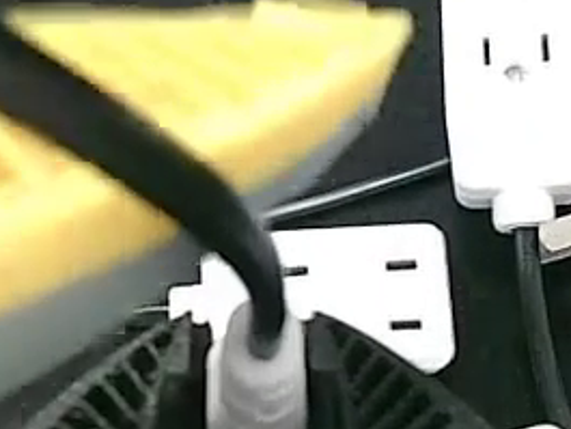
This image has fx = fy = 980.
sensor-to-white two-prong plug at (251, 412) distance:
11.7 centimeters
camera depth of pixel (479, 283):
21.1 centimeters
the white outlet at (367, 294) ↔ the white two-prong plug at (251, 412) distance:
8.1 centimeters
how much farther the white outlet at (367, 294) is than pixel (186, 270):
12.1 centimeters
